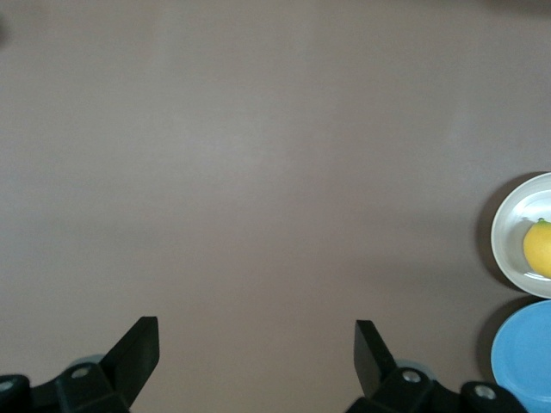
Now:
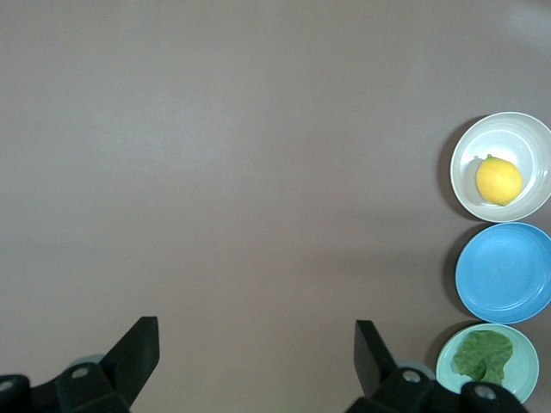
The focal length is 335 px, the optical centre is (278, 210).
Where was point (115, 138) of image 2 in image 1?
[135, 169]
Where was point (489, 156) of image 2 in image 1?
[541, 220]
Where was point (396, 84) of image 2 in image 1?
[434, 131]
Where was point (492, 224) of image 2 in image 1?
[541, 297]
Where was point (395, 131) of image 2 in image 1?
[429, 182]
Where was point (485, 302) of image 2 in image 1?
[528, 388]
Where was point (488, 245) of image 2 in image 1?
[534, 322]
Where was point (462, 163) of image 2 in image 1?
[508, 224]
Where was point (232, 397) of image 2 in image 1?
out of view
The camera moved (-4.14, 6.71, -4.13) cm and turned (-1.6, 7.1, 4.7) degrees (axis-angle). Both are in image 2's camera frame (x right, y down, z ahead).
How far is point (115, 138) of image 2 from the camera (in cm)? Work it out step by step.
Same point in image 1: (135, 169)
Lens distortion: small
Without the rotation = (135, 169) rotated by (1.6, -7.1, -4.7) degrees = (79, 171)
Parallax in x = 79 - 115 = -36 px
Pixels from centre = 79 - 278 = -199 px
Depth = (focal length * move right - pixels from centre * move ahead) / parallax = (335 * (-4.14) - (-199) * (-4.13)) / (-36) = (-1386.9 - 821.87) / (-36) = -2208.77 / (-36) = 61.4 cm
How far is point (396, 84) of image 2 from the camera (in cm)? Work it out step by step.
Same point in image 1: (434, 131)
Lens distortion: small
Without the rotation = (434, 131) rotated by (1.6, -7.1, -4.7) degrees = (380, 115)
Parallax in y = 115 - 84 = 31 px
Pixels from centre = 115 - 210 = -95 px
Depth = (focal length * move down - pixels from centre * move ahead) / parallax = (335 * 6.71 - (-95) * (-4.13)) / 31 = (2247.85 - 392.35) / 31 = 1855.5 / 31 = 59.9 cm
